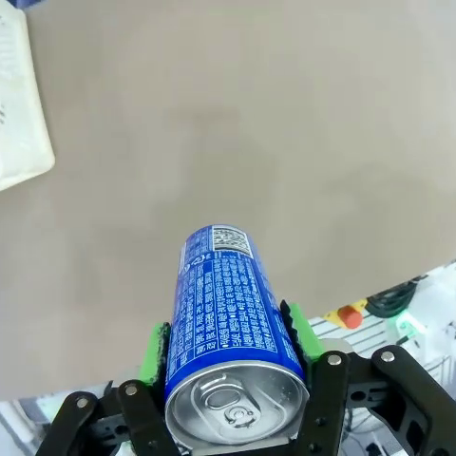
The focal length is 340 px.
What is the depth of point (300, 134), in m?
0.474
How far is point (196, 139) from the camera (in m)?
0.453
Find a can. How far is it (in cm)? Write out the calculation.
Location: (224, 313)
Opposite edges: (169, 342), (286, 327)
Size in the image = √((286 − 169)² + (342 − 327)²) = 118 px
Real size ≈ 4.4 cm
Depth = focal length × real size ÷ size in the image = 340 × 4.4 ÷ 118 = 12.7 cm
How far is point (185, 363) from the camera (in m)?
0.102
